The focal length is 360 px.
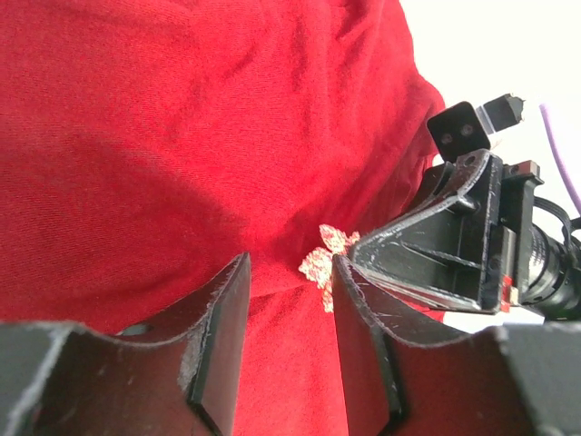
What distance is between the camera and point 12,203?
10.3 cm

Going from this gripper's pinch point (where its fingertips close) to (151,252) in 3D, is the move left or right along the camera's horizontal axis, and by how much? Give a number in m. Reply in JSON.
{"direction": "left", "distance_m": 0.052}

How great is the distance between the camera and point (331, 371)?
0.235 meters

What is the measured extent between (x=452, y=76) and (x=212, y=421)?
380 millimetres

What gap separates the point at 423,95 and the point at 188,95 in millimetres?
213

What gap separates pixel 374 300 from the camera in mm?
95

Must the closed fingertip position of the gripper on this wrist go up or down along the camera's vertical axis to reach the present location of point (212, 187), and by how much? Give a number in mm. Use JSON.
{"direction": "up", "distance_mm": 32}

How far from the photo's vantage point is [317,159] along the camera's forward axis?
0.661ft

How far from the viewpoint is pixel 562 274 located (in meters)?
0.238

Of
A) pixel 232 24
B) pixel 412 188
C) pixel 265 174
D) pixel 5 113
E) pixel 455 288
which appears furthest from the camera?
pixel 412 188

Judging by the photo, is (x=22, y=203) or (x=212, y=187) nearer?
(x=22, y=203)

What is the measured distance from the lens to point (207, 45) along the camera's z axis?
0.476ft

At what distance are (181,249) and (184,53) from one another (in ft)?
0.255

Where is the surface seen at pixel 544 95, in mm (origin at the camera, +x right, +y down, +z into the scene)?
(410, -204, 574)

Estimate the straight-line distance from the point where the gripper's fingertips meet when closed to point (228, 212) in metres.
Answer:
0.037

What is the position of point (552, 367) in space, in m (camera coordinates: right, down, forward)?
(0.024, 0.013, 0.032)

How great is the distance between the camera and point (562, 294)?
0.798ft

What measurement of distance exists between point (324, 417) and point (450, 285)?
0.119m

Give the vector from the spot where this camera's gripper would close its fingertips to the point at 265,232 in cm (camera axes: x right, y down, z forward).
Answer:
(-1.2, -1.2, 2.9)

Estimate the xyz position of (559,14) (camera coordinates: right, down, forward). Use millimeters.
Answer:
(404, -314, 535)

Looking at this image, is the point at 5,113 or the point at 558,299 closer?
the point at 5,113

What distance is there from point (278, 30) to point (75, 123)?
0.347 ft

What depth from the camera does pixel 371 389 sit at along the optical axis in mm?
70

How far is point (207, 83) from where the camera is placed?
148 millimetres

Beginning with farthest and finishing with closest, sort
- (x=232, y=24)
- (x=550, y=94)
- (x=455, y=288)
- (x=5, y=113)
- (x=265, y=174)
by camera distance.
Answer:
(x=550, y=94)
(x=455, y=288)
(x=265, y=174)
(x=232, y=24)
(x=5, y=113)

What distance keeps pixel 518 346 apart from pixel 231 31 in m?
0.160

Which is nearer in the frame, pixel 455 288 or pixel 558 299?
pixel 455 288
